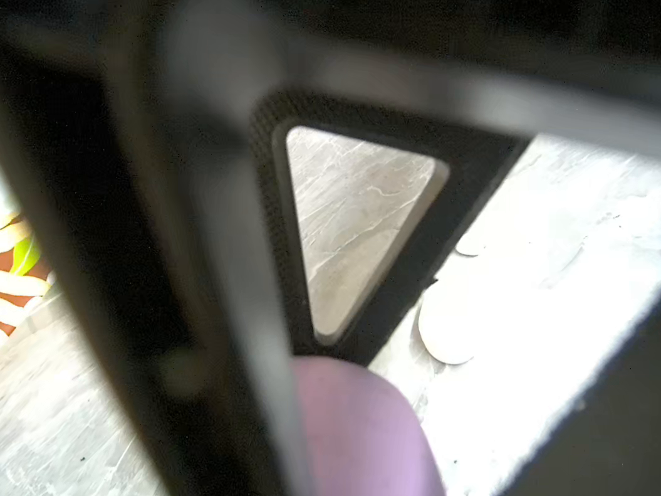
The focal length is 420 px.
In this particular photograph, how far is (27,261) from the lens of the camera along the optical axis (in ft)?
1.895

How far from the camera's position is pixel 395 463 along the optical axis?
2.79 inches

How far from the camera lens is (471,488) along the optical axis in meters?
0.247

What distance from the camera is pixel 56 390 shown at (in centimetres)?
42.2

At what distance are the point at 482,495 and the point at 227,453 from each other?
0.252 metres

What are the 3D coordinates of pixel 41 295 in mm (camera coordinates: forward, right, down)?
(595, -427, 66)

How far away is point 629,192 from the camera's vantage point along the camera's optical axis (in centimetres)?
34.6

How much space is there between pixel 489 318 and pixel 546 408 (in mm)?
68

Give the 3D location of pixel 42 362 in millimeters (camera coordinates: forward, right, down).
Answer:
(463, -330, 122)

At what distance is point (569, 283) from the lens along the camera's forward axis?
1.022ft

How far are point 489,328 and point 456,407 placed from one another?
6.1 cm

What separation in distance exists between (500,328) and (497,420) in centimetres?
6.3

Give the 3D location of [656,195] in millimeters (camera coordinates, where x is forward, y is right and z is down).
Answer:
(335, 246, -37)

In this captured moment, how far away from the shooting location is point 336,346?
9.9cm

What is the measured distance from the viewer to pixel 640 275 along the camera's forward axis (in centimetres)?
29.8

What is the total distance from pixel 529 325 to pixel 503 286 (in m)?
0.036

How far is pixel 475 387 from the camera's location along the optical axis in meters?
0.285
